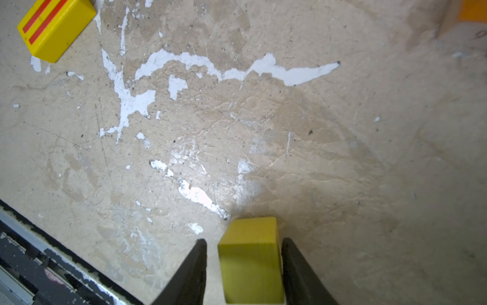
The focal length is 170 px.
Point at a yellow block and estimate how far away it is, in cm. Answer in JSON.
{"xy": [249, 254], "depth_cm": 8.1}
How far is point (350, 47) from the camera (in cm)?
10.1
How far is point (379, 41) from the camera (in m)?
0.098
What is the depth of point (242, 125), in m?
0.115
